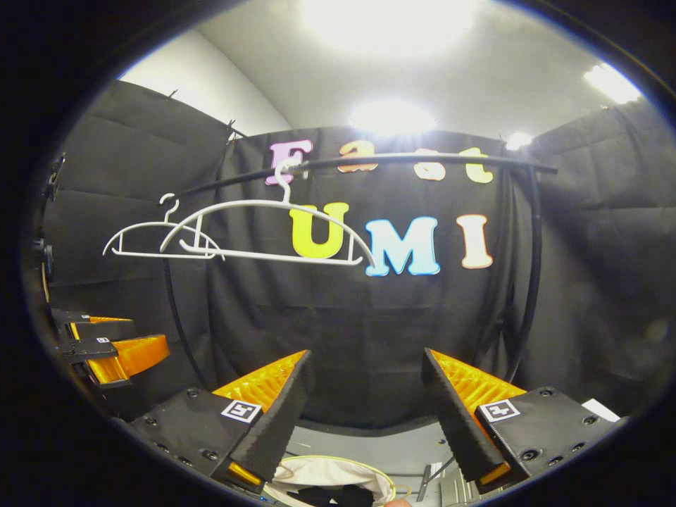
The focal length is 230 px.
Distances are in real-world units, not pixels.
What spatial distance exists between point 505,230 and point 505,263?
19.1 centimetres

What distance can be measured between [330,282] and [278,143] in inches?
39.80

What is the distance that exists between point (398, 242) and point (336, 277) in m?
0.34

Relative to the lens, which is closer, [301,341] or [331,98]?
[301,341]

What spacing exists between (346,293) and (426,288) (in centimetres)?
36.4

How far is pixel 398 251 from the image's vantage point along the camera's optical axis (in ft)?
3.31

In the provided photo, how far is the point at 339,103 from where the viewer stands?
7.474 feet

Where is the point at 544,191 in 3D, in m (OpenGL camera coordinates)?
(0.911, 0.337, -0.656)

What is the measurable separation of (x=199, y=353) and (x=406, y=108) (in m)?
3.35

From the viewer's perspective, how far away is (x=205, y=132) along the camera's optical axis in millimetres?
1063

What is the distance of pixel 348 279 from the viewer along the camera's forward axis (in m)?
1.02

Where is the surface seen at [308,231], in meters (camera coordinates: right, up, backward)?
(-0.146, 0.124, -1.108)

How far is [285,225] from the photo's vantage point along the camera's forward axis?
112.9 cm

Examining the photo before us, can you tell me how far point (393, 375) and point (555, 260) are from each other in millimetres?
953

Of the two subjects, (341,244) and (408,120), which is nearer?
(341,244)

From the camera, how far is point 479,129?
2209 millimetres

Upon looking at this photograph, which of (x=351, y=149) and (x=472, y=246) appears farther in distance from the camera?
(x=351, y=149)

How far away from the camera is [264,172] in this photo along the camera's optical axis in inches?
15.00

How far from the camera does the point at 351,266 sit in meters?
1.03

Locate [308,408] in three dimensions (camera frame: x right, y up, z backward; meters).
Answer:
(-0.197, -0.943, -0.950)

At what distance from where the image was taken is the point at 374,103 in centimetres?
222.3
